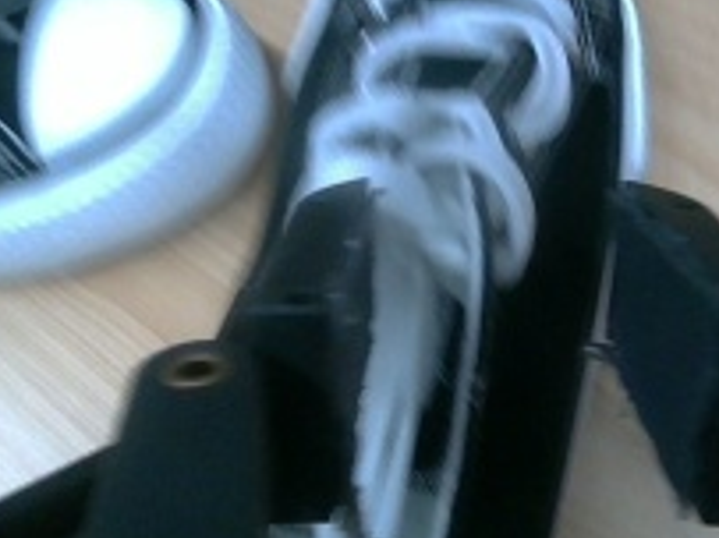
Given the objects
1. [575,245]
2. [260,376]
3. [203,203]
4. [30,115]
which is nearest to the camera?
[260,376]

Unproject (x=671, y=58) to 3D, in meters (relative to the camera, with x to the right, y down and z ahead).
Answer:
(0.093, -0.063, 0.220)

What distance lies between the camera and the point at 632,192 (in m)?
0.10

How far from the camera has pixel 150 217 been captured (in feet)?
0.64

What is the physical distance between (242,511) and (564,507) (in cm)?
13.3

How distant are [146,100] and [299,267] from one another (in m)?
0.12

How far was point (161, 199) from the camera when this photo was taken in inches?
7.53

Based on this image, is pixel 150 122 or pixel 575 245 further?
pixel 150 122

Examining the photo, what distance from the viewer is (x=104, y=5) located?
7.49 inches

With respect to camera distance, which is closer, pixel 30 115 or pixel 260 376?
pixel 260 376

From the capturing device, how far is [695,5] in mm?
226

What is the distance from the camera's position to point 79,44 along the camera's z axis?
185 mm

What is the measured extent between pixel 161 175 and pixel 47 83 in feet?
0.11

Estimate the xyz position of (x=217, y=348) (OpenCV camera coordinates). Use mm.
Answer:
(-13, 7, 75)

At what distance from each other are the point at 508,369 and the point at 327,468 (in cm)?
7.1

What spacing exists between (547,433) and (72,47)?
13.9 centimetres

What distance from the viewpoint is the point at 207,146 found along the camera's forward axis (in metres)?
0.19

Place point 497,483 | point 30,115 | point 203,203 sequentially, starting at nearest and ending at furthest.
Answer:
point 497,483 < point 30,115 < point 203,203

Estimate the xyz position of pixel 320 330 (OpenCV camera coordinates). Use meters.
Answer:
(-0.004, 0.006, 0.075)

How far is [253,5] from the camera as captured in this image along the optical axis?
243mm

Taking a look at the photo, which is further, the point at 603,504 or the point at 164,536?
the point at 603,504

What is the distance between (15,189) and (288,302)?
0.13m

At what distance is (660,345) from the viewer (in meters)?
0.09
